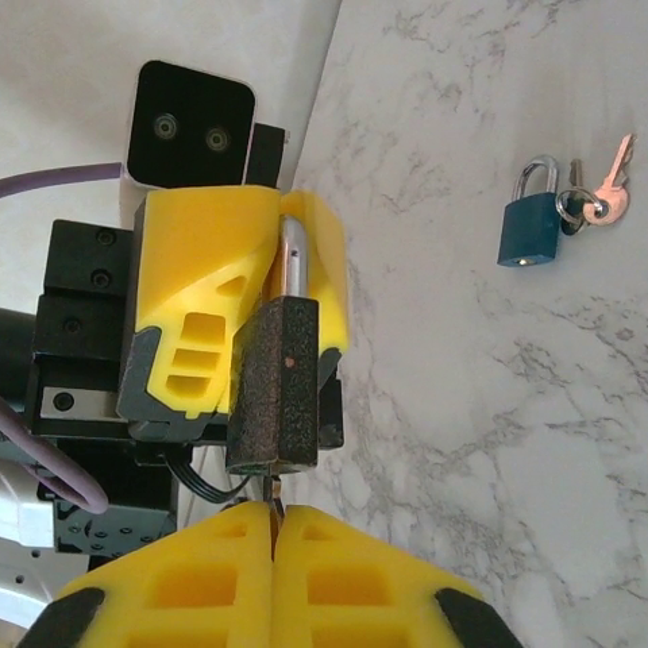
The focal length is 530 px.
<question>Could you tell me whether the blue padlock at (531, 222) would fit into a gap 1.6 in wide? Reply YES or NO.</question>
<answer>YES</answer>
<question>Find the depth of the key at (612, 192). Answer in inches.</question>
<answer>7.0 in</answer>
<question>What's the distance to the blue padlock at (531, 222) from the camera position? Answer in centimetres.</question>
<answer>19.9 cm</answer>
